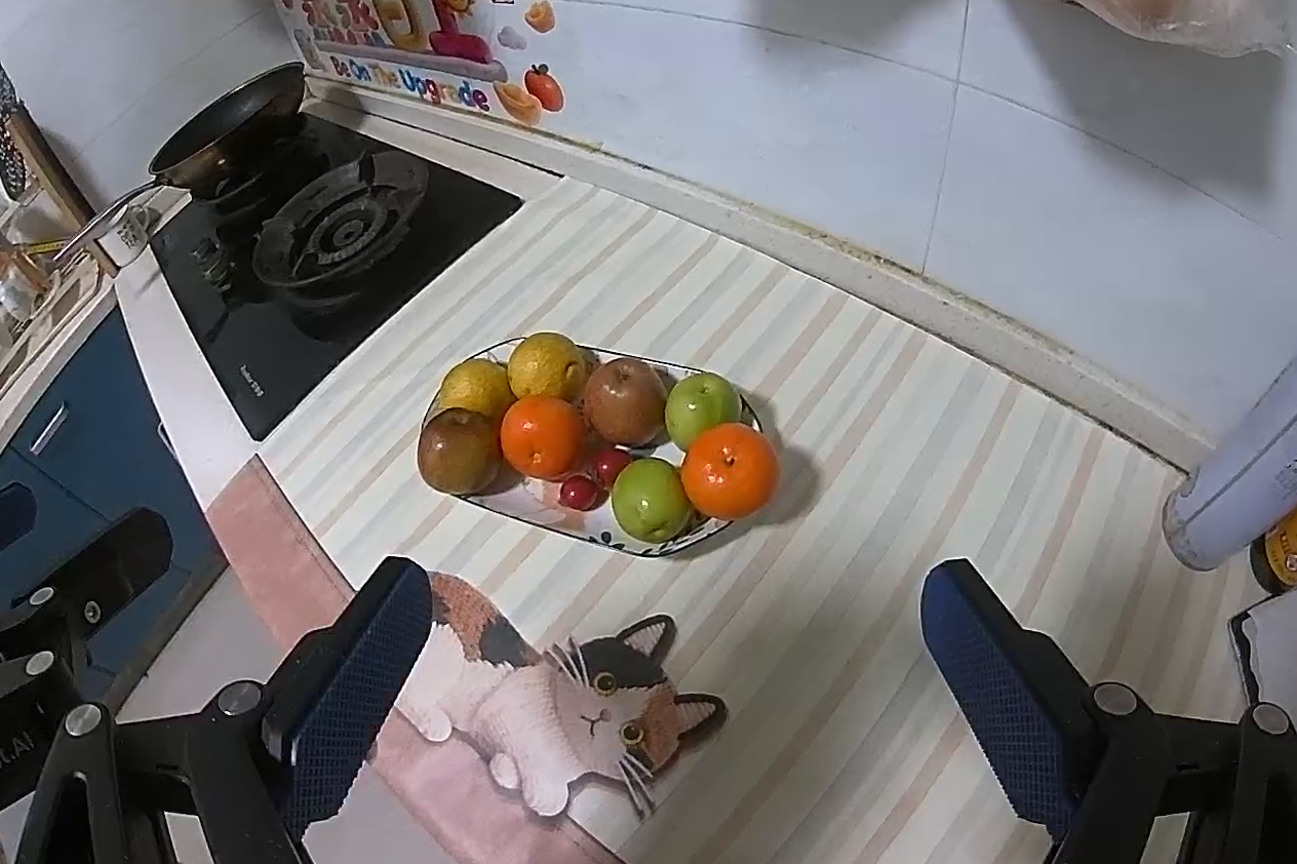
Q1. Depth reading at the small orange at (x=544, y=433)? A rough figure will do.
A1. 45 cm

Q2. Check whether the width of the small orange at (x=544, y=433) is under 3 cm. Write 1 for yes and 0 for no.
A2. 0

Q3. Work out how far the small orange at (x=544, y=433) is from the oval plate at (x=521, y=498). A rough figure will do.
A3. 6 cm

